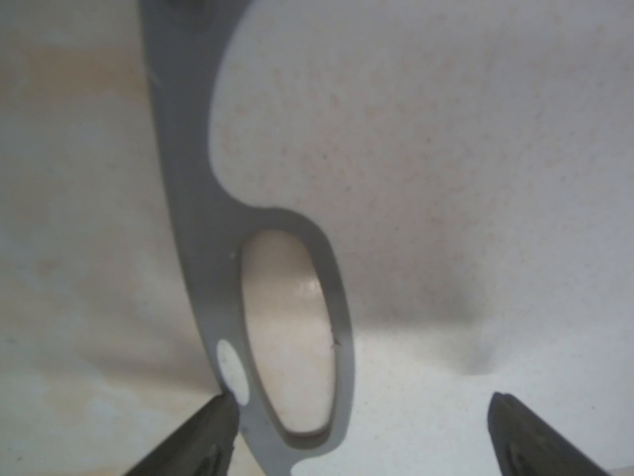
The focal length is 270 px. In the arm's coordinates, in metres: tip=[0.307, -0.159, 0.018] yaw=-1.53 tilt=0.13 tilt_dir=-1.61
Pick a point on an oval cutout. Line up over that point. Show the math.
Oval cutout: pixel (286, 309)
Where the gripper would land: (350, 389)
Offset right in the picture ≈ -0.020 m
Offset up in the picture ≈ 0.036 m
Picture right, in the arm's axes = (cos(yaw), sin(yaw)) = (cos(-1.53), sin(-1.53)) = (0.041, -0.999)
Picture up, in the arm's axes = (-sin(yaw), cos(yaw)) = (0.999, 0.041)
Move = offset right * picture right + offset up * picture up = -0.020 * (0.041, -0.999) + 0.036 * (0.999, 0.041) = (0.035, 0.021) m
Goal = tip + move = (0.307, -0.159) + (0.035, 0.021) = (0.342, -0.138) m
Distance to move = sqrt(0.035^2 + 0.021^2) = 0.041 m
Lined up already (within 0.02 m)? 0.041 >= 0.02, so no
